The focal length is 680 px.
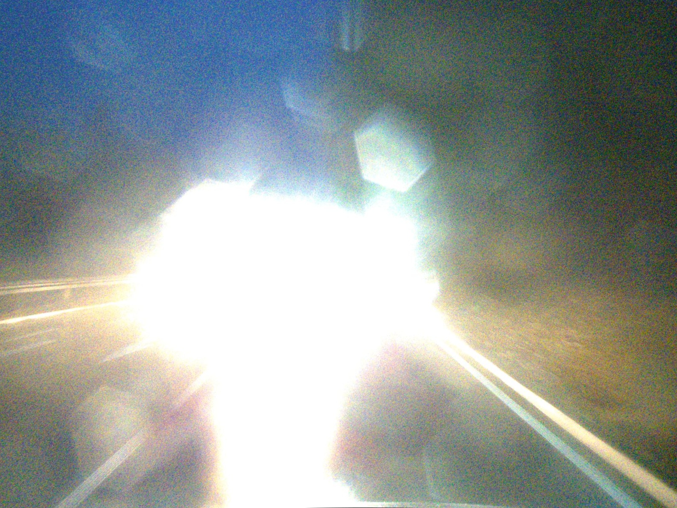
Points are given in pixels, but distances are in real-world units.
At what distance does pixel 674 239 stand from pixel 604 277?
4.45ft

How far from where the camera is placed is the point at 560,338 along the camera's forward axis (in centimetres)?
1033

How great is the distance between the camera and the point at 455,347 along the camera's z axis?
11.3 m

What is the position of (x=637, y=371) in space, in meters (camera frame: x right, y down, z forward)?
(3.41, 1.27, 7.68)

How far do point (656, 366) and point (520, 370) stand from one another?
176 cm

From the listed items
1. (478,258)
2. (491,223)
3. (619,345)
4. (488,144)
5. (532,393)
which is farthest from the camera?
(488,144)

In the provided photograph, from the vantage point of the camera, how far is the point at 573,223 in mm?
15758

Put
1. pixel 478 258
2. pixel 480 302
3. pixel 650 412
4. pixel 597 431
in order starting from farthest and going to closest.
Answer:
pixel 478 258, pixel 480 302, pixel 650 412, pixel 597 431

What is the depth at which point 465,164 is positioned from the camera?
31110 millimetres

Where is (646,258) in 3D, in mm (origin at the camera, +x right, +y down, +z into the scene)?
(4910, 64, 10735)

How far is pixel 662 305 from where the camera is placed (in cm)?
888

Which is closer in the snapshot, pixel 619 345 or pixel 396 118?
pixel 619 345

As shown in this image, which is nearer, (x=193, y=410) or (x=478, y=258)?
(x=193, y=410)

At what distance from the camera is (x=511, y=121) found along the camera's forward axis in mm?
22743

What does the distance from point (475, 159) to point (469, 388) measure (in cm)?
2396

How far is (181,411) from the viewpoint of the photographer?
690 cm

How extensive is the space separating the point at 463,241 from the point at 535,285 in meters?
9.43

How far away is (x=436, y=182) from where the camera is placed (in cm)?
3696

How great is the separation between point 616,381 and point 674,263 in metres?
3.19

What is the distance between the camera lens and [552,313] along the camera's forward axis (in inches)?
473

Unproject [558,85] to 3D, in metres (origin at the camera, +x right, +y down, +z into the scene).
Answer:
(5.59, -4.08, 17.18)

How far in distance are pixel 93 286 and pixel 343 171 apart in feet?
93.9

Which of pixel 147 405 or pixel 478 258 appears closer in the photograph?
pixel 147 405
